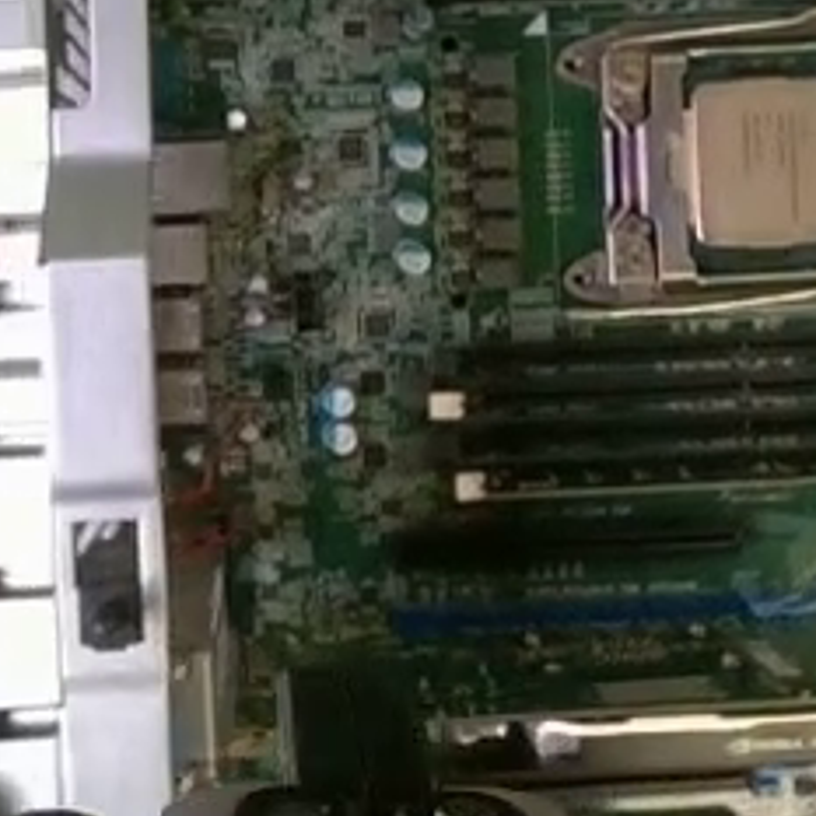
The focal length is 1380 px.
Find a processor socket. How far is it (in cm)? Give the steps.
Location: (761, 141)
Opposite edges: (747, 19), (761, 306)
Apparent size = sqrt((761 - 747)^2 + (306 - 19)^2) = 287 px
True size ≈ 7.4 cm
Depth = focal length * true size / apparent size = 1380 * 7.4 / 287 = 35.6 cm
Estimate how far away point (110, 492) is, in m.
0.209
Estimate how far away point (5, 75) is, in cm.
37.9
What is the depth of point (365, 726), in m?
0.131
